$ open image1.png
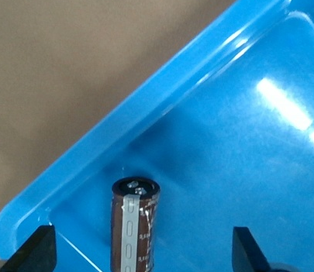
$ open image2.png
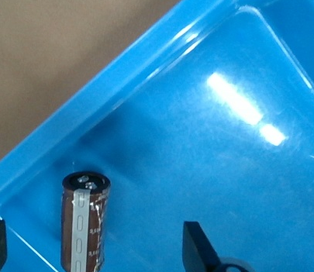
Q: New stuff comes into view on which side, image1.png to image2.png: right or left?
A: right
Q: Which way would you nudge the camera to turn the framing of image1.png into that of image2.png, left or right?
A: right
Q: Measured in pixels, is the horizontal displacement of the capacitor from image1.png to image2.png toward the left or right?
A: left
